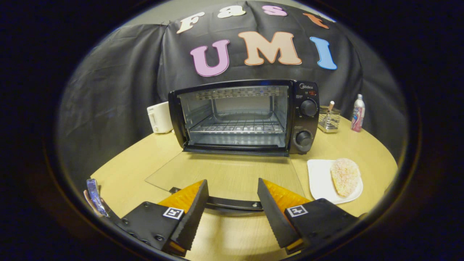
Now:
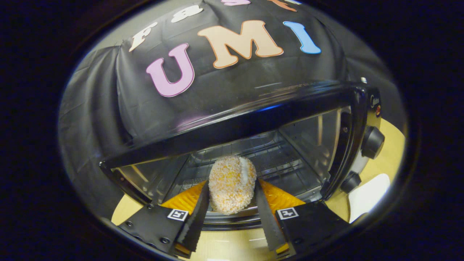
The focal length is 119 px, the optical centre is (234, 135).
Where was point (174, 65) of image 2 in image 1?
[215, 54]
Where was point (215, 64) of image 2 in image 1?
[246, 61]
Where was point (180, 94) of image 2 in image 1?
[213, 76]
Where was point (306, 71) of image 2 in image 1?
[315, 81]
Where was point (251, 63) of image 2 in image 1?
[273, 66]
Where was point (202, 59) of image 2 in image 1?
[237, 55]
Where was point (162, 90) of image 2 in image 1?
[199, 70]
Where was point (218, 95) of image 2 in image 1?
hidden
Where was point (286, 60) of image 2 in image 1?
[302, 70]
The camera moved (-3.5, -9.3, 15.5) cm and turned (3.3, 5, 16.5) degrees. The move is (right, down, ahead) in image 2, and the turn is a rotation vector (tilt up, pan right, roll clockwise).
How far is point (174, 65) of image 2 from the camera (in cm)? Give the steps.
Match in image 1: (215, 54)
Lens distortion: too large to triangulate
Depth: about 42.9 cm
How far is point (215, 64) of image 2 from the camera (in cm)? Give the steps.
Match in image 1: (246, 61)
Lens distortion: too large to triangulate
Depth: about 43.2 cm
